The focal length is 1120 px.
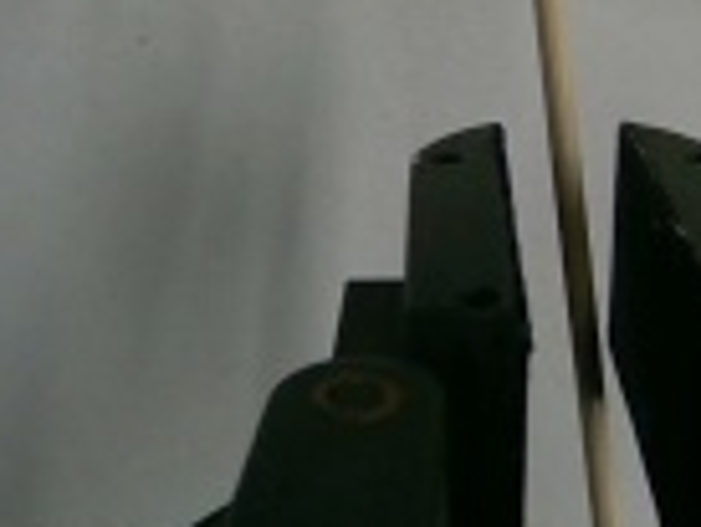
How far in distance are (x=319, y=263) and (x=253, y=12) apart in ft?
0.097

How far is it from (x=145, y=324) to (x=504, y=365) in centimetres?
5.4

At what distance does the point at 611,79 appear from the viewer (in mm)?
159

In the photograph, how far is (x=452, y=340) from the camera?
0.073 meters

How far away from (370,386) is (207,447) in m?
0.058

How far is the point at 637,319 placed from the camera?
0.293ft

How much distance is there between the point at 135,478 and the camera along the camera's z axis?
0.119 m

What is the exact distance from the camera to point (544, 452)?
0.154 metres

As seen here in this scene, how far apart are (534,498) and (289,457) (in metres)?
0.099

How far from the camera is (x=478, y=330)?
7.3 centimetres

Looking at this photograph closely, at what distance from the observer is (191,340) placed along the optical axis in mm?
121

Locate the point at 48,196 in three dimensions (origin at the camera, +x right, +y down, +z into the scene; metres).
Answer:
(-0.029, -0.007, 0.110)

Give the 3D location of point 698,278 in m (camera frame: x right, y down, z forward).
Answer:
(0.024, 0.001, 0.075)

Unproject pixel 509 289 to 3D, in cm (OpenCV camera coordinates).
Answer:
(1.1, 0.2, 7.5)

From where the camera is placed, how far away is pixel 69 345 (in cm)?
11.3

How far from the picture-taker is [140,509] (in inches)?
4.69
